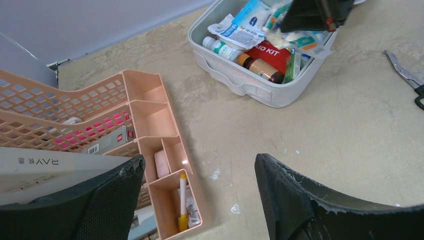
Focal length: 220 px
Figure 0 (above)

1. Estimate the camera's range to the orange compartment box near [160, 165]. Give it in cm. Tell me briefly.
Estimated at 37.6 centimeters.
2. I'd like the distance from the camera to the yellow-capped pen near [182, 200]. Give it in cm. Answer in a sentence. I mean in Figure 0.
That's 34.2 centimeters.
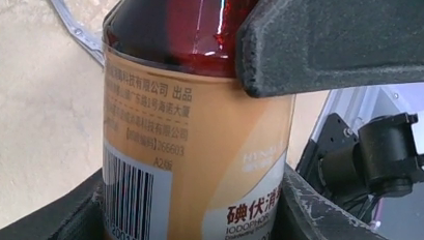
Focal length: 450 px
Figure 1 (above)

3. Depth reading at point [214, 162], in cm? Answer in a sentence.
The depth is 9.0 centimeters.
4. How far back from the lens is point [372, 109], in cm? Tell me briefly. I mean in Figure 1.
Somewhere near 73.3 centimeters.
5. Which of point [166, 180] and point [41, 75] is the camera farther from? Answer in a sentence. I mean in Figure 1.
The farther one is point [41, 75].
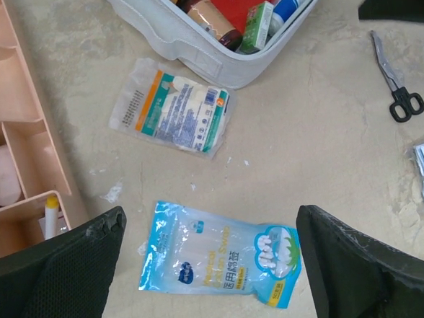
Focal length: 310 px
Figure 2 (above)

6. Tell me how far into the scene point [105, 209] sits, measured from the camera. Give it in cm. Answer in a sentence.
The camera is 34.0 centimeters from point [105, 209].
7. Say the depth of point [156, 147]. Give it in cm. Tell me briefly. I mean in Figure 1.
9.1 centimeters.
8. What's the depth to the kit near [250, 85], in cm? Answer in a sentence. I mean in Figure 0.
That's 40.0 centimeters.
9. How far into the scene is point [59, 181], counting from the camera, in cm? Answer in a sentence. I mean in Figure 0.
Its depth is about 21.9 centimeters.
